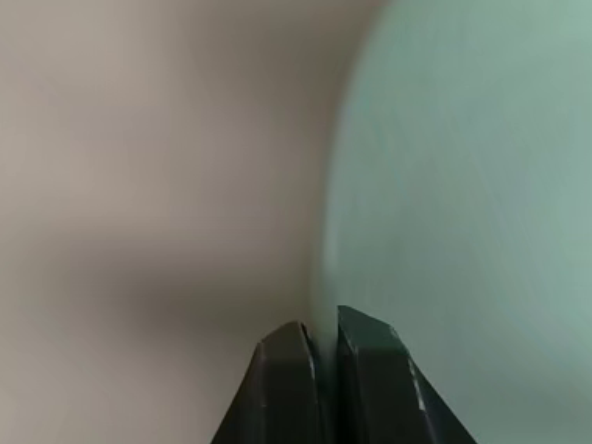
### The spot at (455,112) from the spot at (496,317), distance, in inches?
Around 1.6 inches, point to point.

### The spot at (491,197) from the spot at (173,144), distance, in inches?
Around 2.5 inches, point to point.

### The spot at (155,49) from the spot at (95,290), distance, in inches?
Around 2.1 inches, point to point.

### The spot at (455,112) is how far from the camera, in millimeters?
It's roughly 124 millimeters from the lens.

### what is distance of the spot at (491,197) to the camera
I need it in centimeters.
12.3 centimeters.

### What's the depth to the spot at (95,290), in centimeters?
Close to 12.0 centimeters.

